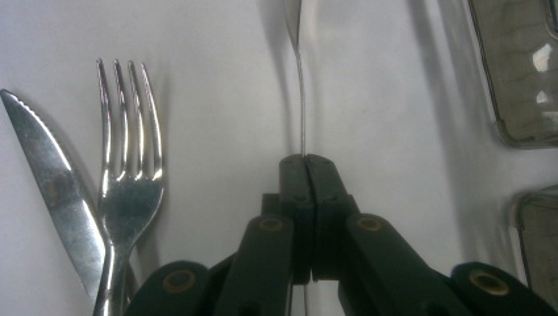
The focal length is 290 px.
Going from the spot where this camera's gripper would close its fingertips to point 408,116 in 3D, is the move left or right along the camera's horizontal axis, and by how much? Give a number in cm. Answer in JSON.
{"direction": "right", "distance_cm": 4.6}

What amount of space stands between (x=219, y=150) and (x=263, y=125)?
21mm

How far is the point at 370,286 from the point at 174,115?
0.303 feet

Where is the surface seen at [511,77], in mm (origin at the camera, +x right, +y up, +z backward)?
(89, 31, -108)

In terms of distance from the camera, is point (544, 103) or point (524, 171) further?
point (524, 171)

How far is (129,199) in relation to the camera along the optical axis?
109mm

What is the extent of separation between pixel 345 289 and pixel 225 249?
5.9cm

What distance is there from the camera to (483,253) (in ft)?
0.407

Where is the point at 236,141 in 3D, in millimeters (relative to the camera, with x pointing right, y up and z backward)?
(-17, 7, -115)

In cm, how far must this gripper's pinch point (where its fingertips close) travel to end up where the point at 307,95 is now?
3.3

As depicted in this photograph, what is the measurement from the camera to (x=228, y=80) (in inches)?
4.50

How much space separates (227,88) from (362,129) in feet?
0.190

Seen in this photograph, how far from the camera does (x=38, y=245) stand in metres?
0.110

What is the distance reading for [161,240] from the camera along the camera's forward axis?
0.114 metres

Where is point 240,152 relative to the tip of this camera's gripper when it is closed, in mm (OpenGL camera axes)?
(-24, 9, -3)

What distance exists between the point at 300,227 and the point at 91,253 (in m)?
0.086

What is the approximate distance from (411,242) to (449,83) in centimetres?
7.0

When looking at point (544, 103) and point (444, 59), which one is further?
point (444, 59)

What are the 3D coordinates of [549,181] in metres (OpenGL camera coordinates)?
(0.120, -0.010, -0.126)

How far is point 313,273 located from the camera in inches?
3.08

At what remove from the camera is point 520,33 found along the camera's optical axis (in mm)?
100

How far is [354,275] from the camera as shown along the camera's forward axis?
64 millimetres

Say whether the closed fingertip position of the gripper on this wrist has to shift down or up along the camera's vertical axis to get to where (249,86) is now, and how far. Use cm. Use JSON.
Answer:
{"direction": "up", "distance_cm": 3.5}

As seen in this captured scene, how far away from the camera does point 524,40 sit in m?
0.100
